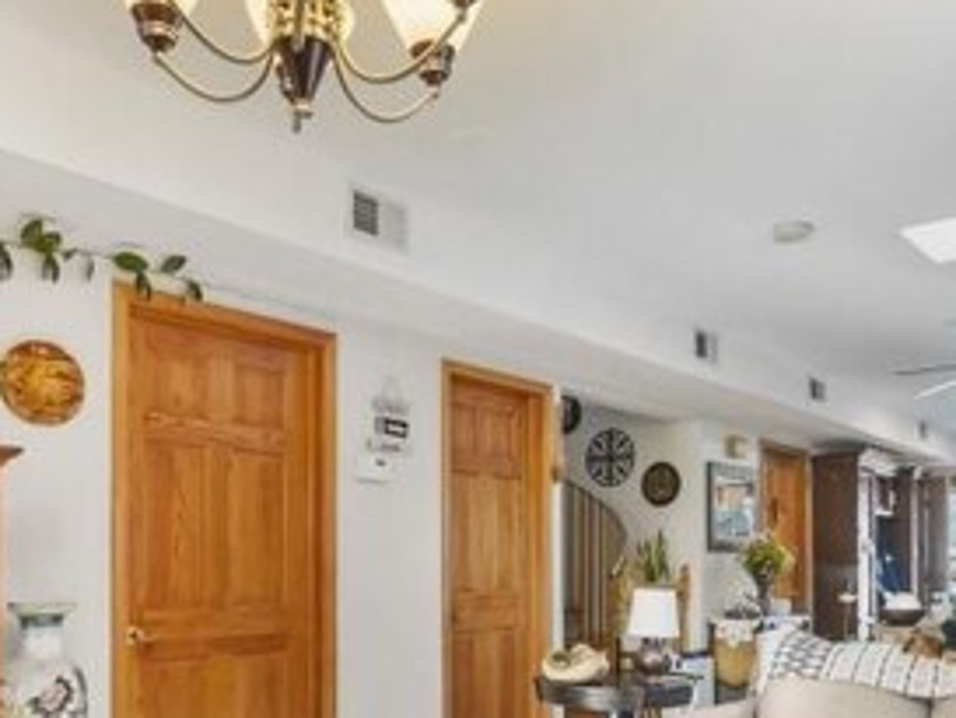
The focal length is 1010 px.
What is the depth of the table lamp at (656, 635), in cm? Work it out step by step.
Edges: (652, 584), (652, 675)
Physical size ≈ 33.9 cm
Size in pixels = 675 - 584 = 91 px
Distance = focal length * physical size / size in pixels = 1010 * 33.9 / 91 = 376.3 cm
